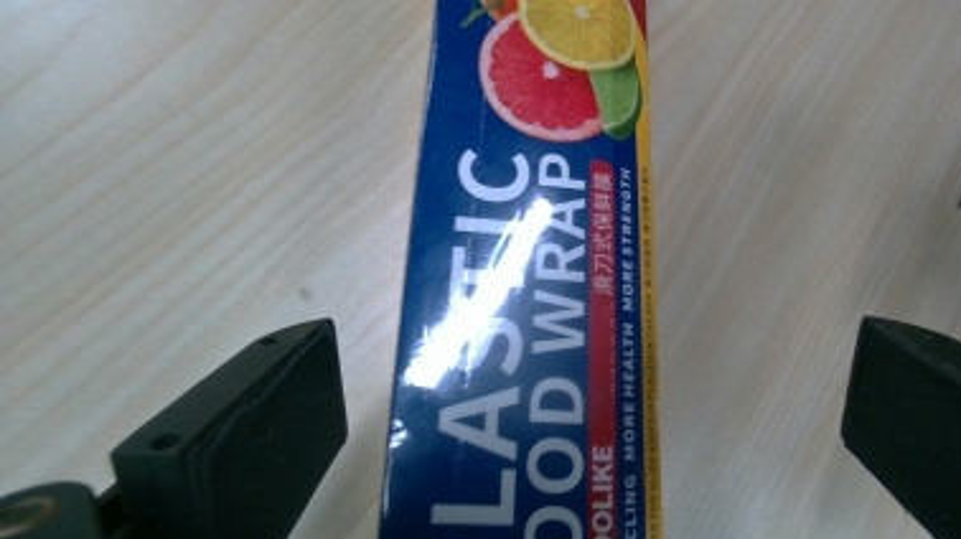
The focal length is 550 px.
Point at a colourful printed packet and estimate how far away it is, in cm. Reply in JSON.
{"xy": [522, 507], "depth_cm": 8.8}
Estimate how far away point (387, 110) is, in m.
0.164
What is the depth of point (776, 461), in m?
0.167
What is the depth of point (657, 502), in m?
0.094
